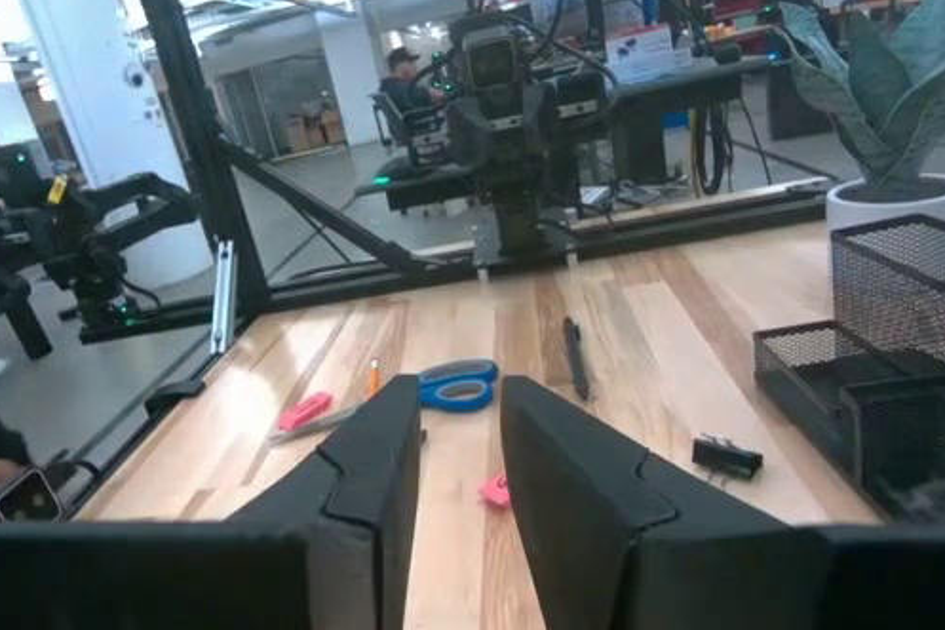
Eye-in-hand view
Would cropping away the left half of this picture keep the black clip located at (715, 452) in view?
=> yes
If the black clip is pushed straight away from the pink eraser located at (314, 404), which way does the black clip slide in the image, left or right?
=> right
Would turning the camera left swing it toward or away from the pink eraser?
=> toward
If they were matching objects, which would take up more pixels in this wrist-camera shot, the pink eraser or the black clip?
=> the black clip
